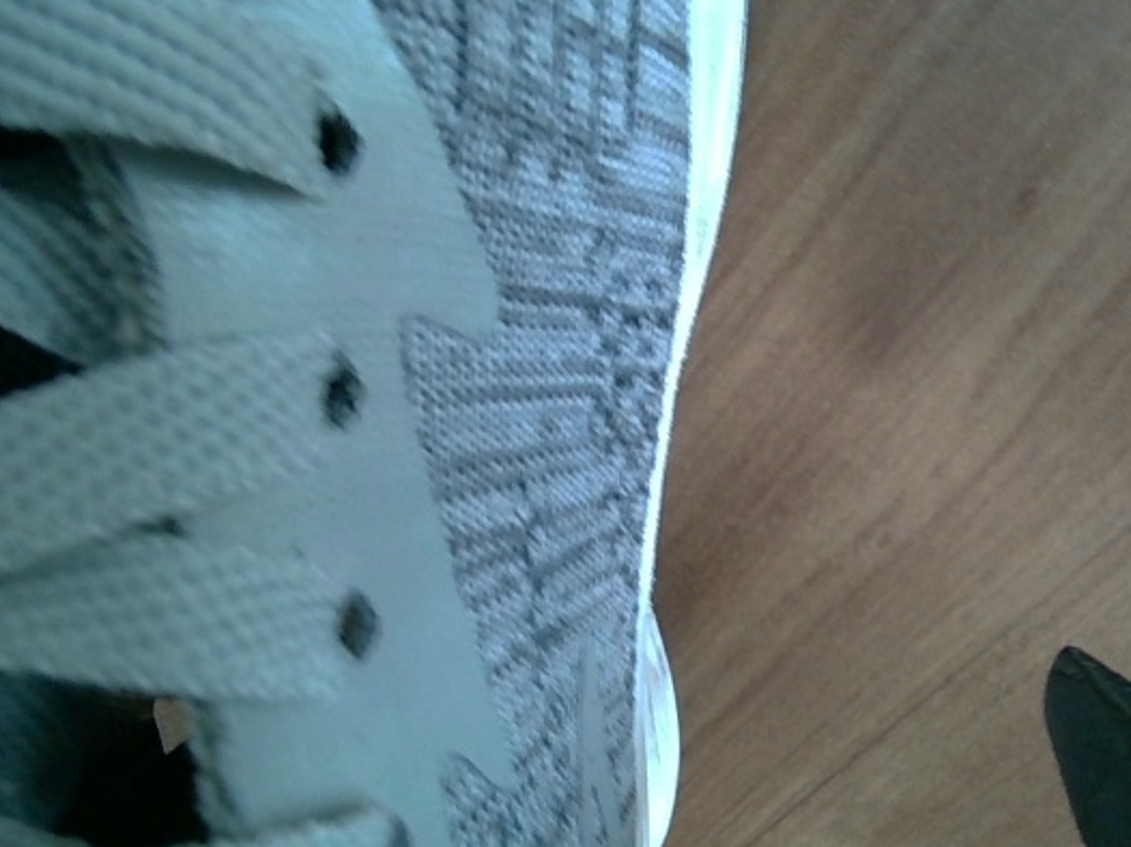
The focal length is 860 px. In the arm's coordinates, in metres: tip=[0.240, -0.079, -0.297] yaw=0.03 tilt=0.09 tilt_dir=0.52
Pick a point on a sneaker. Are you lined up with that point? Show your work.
Sneaker: pixel (325, 241)
Where the gripper would land: (655, 484)
Offset right in the picture ≈ -0.028 m
Offset up in the picture ≈ 0.055 m
Picture right, in the arm's axes = (cos(yaw), sin(yaw)) = (cos(0.03), sin(0.03)) = (1.000, 0.030)
Picture up, in the arm's axes = (-sin(yaw), cos(yaw)) = (-0.030, 1.000)
Move = offset right × picture right + offset up × picture up = -0.028 × (1.000, 0.030) + 0.055 × (-0.030, 1.000) = (-0.030, 0.054) m
New position = tip + move = (0.240, -0.079) + (-0.030, 0.054) = (0.210, -0.025) m
Distance to move = √((-0.030)² + 0.054²) = 0.062 m
Lined up (within 0.02 m)? 0.062 ≥ 0.02, so no
